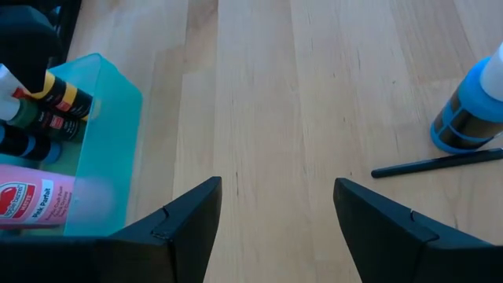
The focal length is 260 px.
Hooking the blue paint bottle at (467, 125) and towing it leftward across the picture would take it which way, toward the centre or away from the centre?
Answer: Toward the centre
If you swept your gaze across the photo from one side edge to the other, which edge, left or right, should you start from to reach the blue paint bottle at (467, 125) as early as possible?
Answer: Right
Would it be incorrect to say the white cap at (9, 102) sits farther from the lens than the blue paint bottle at (467, 125)?
Answer: No
